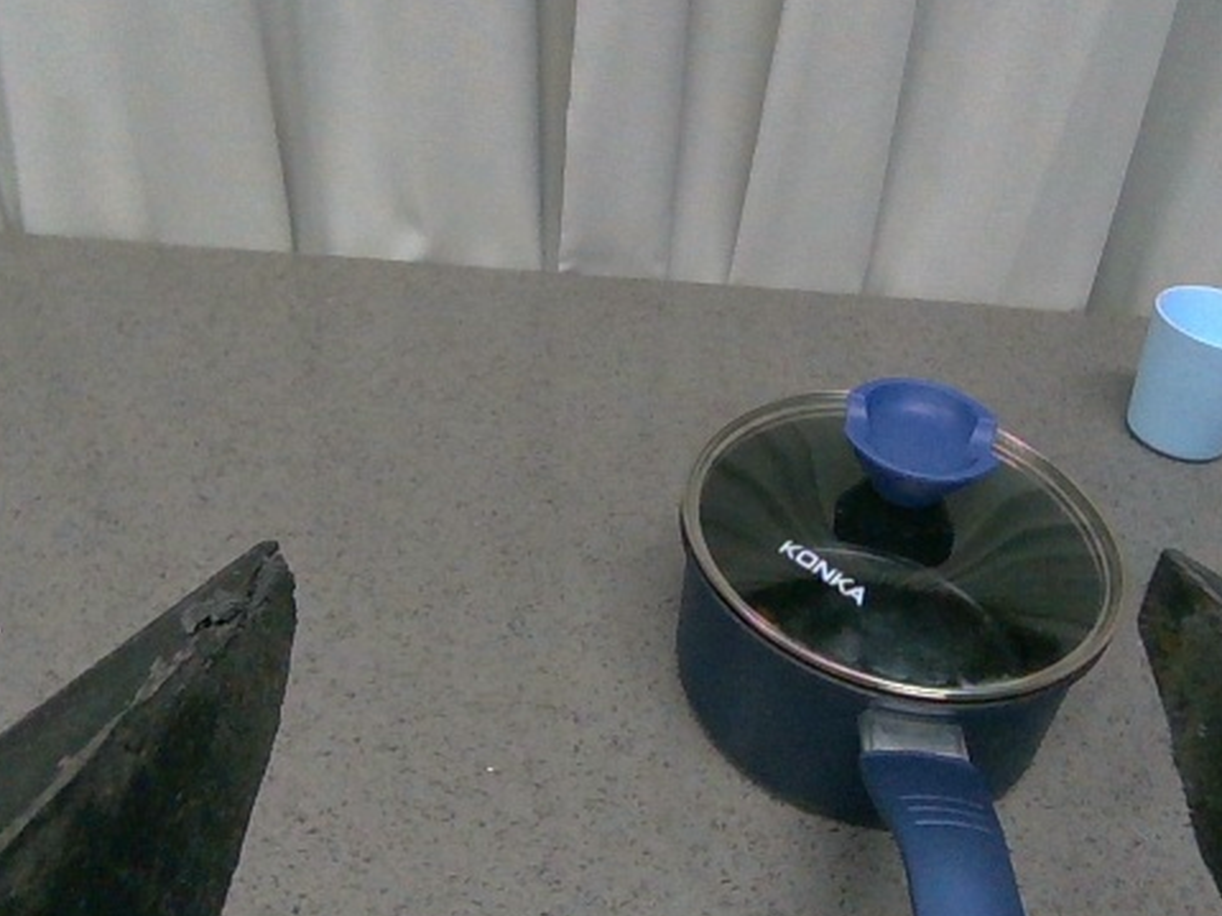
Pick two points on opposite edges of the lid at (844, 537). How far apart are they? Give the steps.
Real span ≈ 16.4 cm
Endpoints: (686, 500), (1117, 603)
Span in pixels = √((1117 − 686)² + (603 − 500)²) = 443 px
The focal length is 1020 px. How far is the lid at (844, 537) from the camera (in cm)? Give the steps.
Distance from the camera = focal length × real span ÷ span in pixels = 1020 × 16.4 ÷ 443 = 37.8 cm
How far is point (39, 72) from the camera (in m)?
0.676
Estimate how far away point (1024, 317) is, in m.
0.732
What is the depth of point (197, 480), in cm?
52.4
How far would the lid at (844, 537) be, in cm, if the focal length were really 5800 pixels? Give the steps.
Distance from the camera = focal length × real span ÷ span in pixels = 5800 × 16.4 ÷ 443 = 214.7 cm
